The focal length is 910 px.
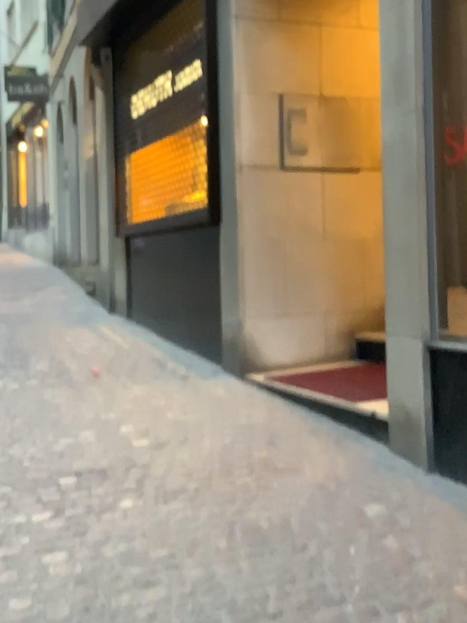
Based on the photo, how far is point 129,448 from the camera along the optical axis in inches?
171

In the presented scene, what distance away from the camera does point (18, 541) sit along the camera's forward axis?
3.33m

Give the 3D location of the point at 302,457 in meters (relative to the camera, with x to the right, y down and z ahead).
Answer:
(0.32, 0.66, 4.20)

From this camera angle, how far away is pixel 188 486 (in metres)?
3.85

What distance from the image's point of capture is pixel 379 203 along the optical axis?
426cm

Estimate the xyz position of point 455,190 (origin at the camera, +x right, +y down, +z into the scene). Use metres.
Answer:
(0.99, -0.54, 4.00)

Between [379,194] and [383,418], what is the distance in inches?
42.9

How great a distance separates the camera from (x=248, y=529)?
11.1 feet

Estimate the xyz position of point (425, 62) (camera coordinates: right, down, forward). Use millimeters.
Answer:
(854, -1101, 3960)

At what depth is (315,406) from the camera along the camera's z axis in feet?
16.4

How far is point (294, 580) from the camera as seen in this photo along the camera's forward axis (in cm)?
296

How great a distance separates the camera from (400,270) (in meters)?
4.15

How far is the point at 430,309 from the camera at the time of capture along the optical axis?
4.04m
